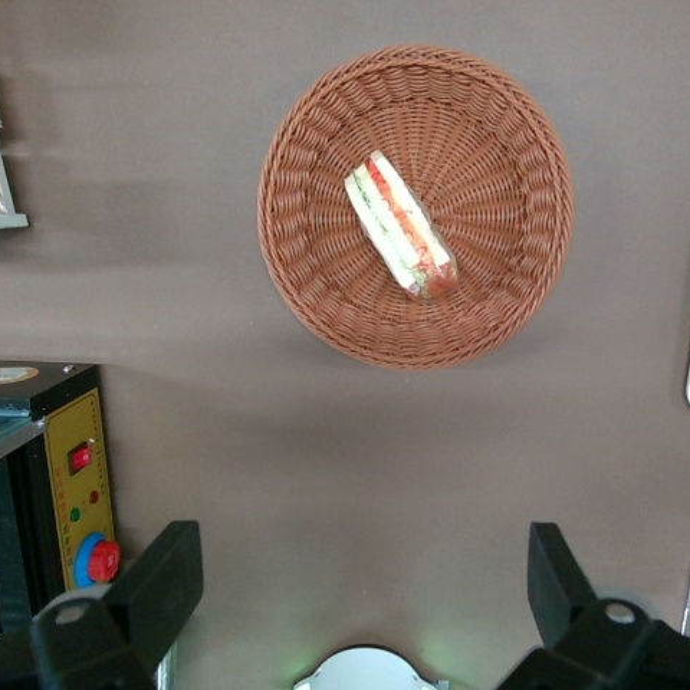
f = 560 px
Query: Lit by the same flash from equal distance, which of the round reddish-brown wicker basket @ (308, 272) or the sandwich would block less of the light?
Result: The sandwich.
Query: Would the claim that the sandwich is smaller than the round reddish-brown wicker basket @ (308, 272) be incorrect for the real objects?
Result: No.
